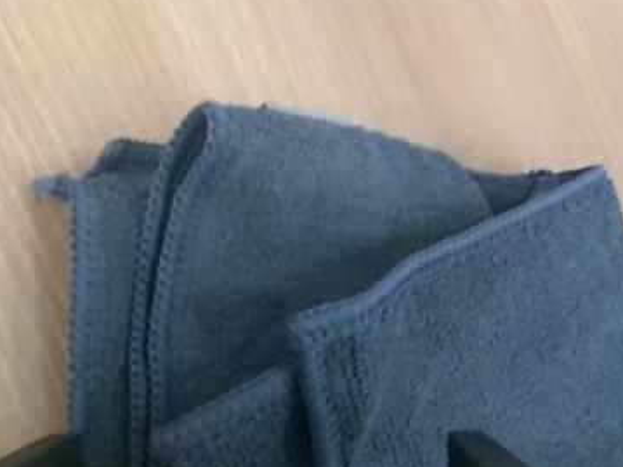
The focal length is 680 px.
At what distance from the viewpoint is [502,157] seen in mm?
242

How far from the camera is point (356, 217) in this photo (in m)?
0.166

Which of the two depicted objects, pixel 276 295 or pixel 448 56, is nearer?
pixel 276 295

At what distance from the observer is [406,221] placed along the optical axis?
17.6 centimetres

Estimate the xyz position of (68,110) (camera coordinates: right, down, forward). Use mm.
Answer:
(-55, -28, 157)

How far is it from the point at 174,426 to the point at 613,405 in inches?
5.45

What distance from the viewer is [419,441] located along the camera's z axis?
15.5 centimetres

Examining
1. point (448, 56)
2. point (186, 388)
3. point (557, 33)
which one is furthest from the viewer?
point (557, 33)

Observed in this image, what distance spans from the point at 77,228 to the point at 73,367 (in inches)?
1.09

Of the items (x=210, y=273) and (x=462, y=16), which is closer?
(x=210, y=273)

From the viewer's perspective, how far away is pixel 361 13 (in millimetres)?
221

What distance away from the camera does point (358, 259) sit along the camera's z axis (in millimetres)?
166

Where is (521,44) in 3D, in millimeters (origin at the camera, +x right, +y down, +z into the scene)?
(82, -74, 267)

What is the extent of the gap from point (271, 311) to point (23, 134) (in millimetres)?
66

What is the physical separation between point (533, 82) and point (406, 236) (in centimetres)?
12.3

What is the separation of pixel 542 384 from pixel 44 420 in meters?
0.127

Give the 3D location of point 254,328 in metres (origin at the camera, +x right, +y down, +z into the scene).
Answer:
(-0.013, 0.021, 0.148)

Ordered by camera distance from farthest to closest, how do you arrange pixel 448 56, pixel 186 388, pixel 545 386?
pixel 448 56 → pixel 545 386 → pixel 186 388

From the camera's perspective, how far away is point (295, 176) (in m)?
0.155

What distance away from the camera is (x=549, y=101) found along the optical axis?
268 millimetres

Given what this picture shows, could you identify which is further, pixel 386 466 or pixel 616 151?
pixel 616 151

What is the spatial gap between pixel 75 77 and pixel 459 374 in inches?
4.54

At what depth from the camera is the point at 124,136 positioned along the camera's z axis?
0.535ft
